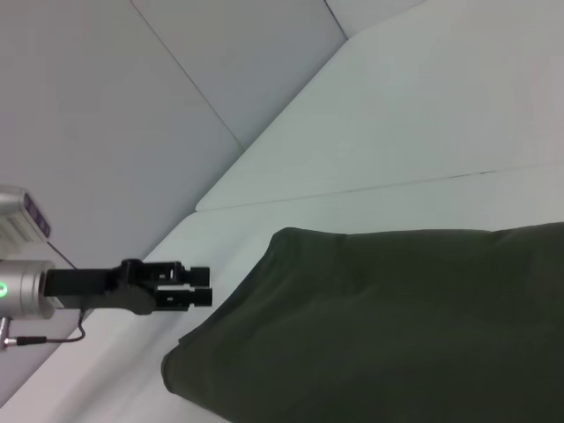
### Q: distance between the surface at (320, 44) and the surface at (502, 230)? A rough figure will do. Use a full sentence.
In the real scene, the surface at (320, 44) and the surface at (502, 230) are separated by 91 centimeters, point to point.

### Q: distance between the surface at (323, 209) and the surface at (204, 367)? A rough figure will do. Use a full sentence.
In the real scene, the surface at (323, 209) and the surface at (204, 367) are separated by 24 centimeters, point to point.

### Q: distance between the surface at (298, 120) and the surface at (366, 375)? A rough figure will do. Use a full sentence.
In the real scene, the surface at (298, 120) and the surface at (366, 375) are separated by 71 centimeters, point to point.

